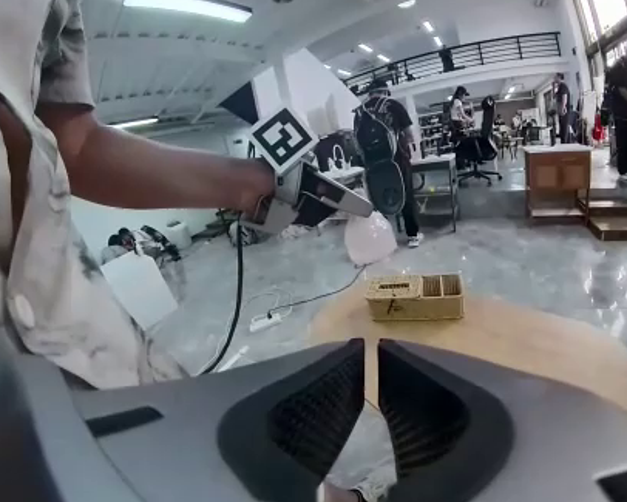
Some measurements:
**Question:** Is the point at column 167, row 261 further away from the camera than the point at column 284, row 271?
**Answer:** Yes

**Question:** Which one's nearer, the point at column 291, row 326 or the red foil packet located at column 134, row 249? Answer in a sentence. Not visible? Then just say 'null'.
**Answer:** null

